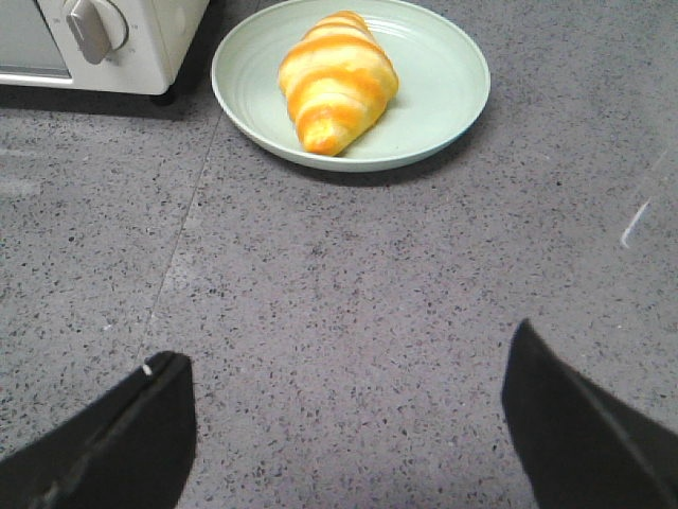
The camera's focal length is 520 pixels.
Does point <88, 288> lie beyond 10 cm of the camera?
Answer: Yes.
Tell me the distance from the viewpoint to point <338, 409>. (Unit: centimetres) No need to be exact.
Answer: 25
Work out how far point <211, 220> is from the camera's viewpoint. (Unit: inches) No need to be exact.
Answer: 13
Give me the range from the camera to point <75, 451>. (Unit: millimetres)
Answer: 76
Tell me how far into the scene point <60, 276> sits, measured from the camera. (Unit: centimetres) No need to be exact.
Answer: 29
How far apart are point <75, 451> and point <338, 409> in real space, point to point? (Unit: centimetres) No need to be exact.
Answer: 19
